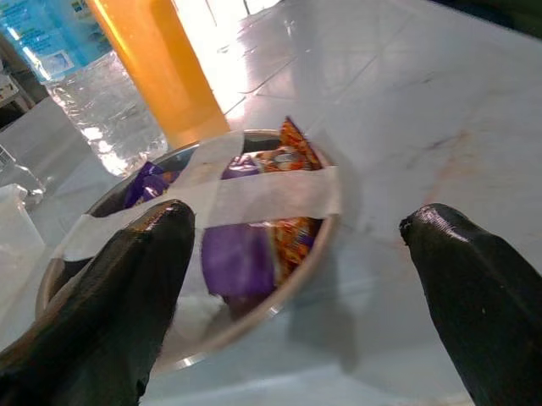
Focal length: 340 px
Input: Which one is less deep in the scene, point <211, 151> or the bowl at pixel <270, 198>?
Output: The bowl at pixel <270, 198>.
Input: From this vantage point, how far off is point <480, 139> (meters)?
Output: 0.190 meters.
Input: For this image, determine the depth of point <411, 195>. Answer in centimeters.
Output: 17.6 centimeters.
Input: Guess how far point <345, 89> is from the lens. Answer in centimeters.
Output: 29.3 centimeters.
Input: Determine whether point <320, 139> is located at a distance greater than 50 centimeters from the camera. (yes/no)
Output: No.
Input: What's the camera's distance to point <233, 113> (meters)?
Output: 0.341 meters.
